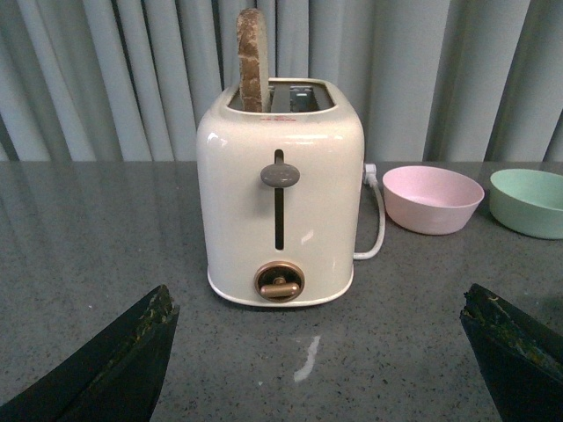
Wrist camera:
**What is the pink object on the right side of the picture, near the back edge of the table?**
A pink bowl

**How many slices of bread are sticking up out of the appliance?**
There is one slice sticking up.

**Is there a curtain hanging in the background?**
Yes, a pale curtain hangs in the background.

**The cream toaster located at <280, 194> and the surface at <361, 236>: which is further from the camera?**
the surface at <361, 236>

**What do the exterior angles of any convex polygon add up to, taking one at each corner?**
They add up to 360 degrees.

